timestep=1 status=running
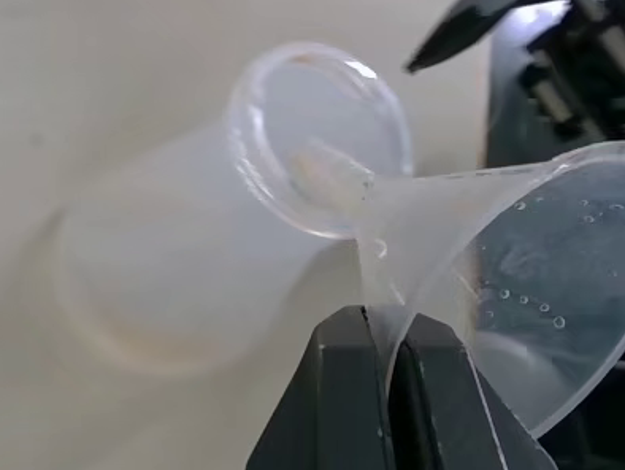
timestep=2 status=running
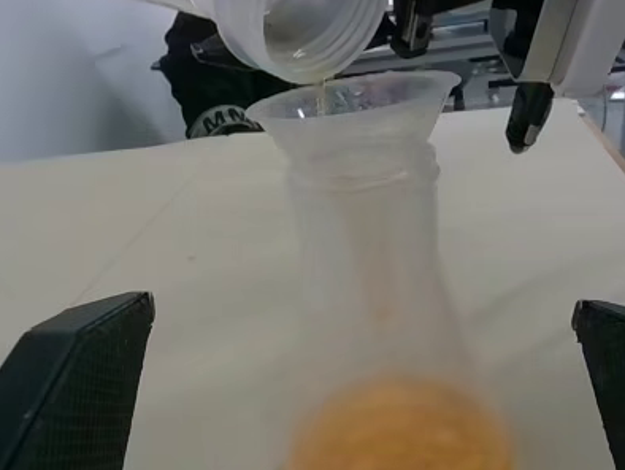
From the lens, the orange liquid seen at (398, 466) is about 228 mm away.
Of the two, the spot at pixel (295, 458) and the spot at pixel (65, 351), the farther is the spot at pixel (295, 458).
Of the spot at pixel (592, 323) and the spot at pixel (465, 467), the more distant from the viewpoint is the spot at pixel (465, 467).
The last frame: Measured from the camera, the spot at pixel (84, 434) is 71 mm away.
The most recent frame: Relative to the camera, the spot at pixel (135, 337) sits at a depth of 94 mm.
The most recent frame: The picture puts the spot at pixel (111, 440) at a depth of 80 mm.
